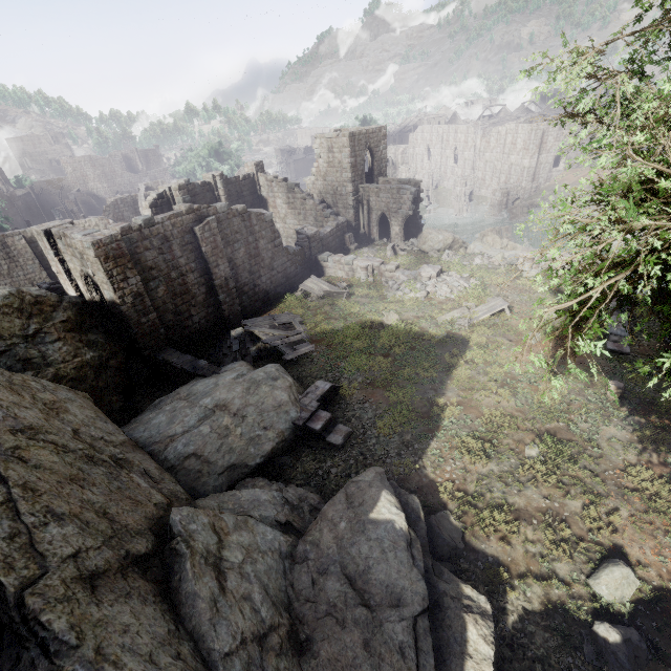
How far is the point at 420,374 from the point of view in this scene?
14.9m

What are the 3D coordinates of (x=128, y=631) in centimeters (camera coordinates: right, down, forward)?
(-284, 406, 460)

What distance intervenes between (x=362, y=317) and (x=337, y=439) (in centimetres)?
948

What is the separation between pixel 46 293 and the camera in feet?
43.7

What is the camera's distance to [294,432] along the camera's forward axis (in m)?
12.3

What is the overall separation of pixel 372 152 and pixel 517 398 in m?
28.9

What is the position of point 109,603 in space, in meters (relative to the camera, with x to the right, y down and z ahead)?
(-3.26, 3.87, 4.84)

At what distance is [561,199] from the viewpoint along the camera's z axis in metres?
3.71

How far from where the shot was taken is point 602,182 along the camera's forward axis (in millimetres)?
3127

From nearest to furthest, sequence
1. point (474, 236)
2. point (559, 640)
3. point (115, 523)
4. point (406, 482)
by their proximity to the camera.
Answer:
1. point (115, 523)
2. point (559, 640)
3. point (406, 482)
4. point (474, 236)

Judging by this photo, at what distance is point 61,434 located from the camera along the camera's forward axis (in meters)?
8.16

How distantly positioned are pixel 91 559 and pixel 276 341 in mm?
12645

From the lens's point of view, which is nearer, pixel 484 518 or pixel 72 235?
pixel 484 518

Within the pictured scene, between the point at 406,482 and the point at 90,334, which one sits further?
the point at 90,334

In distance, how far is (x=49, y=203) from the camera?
2931 inches

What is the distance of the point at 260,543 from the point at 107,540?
10.2ft

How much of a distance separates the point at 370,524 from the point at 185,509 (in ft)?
14.3

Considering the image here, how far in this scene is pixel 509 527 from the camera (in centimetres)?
877

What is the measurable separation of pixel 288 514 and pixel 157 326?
12429 millimetres

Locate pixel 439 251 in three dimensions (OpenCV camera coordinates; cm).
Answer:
(877, -710, 2822)

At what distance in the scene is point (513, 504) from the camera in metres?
9.43

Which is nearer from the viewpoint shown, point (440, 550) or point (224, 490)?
point (440, 550)

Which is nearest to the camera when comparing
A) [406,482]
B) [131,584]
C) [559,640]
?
[131,584]
